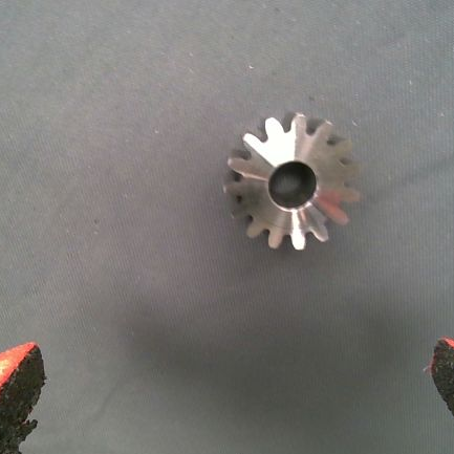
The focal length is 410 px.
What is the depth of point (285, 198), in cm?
13.2
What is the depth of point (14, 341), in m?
0.177
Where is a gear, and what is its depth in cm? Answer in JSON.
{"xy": [288, 186], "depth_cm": 13.3}
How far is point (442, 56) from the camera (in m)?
0.129
